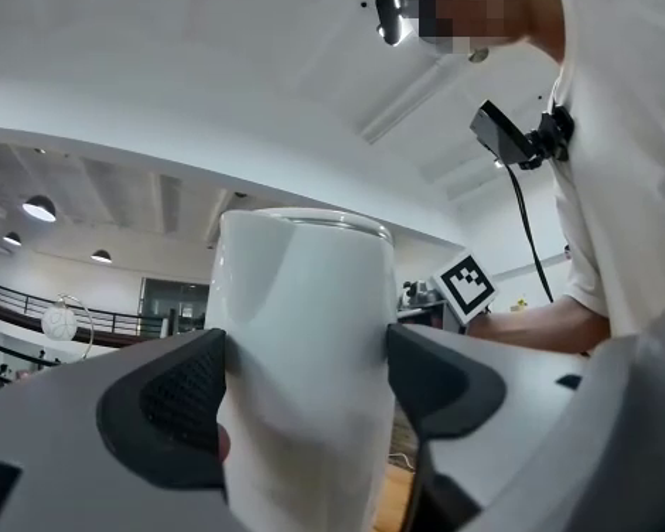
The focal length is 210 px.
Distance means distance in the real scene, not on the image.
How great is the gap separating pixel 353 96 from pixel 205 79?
1.74 metres

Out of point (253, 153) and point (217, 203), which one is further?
point (217, 203)

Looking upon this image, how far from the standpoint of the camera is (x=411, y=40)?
145.5 centimetres

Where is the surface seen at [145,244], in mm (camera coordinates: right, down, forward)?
(-5358, -428, 4760)

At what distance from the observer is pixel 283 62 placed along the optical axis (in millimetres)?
1630

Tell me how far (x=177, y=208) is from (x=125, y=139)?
4060 mm

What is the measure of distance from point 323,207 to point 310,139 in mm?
797

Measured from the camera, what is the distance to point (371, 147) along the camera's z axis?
2662mm

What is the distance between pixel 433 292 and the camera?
0.26 m

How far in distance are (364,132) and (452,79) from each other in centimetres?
128.9

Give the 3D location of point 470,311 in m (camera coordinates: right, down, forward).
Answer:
(0.154, 0.055, 0.225)

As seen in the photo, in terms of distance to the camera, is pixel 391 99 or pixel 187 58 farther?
pixel 391 99

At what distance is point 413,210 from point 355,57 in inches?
84.26

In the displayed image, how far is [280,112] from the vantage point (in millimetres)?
1795

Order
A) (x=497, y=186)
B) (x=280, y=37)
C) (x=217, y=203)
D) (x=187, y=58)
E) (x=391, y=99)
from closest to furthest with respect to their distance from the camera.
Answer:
(x=187, y=58) → (x=280, y=37) → (x=391, y=99) → (x=497, y=186) → (x=217, y=203)

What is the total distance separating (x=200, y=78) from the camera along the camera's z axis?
1.27m

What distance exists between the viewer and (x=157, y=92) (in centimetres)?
103.0

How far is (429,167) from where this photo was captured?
3.37 metres

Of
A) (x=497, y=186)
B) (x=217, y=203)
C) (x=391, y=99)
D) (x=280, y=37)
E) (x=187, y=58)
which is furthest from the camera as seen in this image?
(x=217, y=203)

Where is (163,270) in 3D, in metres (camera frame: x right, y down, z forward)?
(-4.858, 0.324, 5.114)

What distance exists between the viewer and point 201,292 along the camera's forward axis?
19.509 ft

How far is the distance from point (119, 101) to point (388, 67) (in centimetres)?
272.5

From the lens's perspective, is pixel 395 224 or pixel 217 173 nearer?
pixel 217 173
